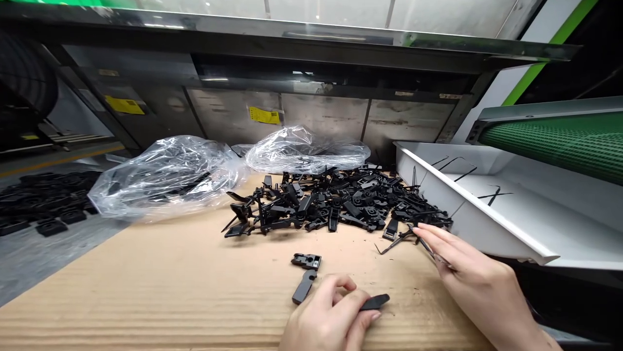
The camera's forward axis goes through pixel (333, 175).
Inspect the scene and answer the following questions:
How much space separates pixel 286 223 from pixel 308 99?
0.46m

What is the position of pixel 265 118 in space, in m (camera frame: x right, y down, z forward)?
(-0.204, -0.228, 0.468)

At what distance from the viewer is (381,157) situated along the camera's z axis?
658mm

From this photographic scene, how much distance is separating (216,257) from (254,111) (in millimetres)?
473

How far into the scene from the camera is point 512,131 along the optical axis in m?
0.35

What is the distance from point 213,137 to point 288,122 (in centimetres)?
28.0

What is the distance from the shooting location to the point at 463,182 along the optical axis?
0.54 meters

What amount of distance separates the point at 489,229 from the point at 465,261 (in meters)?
0.10

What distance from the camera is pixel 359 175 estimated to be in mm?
402

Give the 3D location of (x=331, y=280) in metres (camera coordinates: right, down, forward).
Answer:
(-0.002, 0.145, 0.160)

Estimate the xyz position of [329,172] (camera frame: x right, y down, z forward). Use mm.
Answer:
(-8, -10, 400)

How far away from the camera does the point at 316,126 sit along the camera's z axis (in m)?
0.51

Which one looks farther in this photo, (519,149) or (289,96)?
(289,96)

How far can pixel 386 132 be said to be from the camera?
2.070 feet

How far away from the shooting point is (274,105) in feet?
1.44

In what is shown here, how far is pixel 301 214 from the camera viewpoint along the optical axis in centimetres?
29.1

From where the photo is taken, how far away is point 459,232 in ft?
0.84

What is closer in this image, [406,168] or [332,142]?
[406,168]

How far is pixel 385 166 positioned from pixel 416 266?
488 mm

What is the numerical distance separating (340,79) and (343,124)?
0.46 m
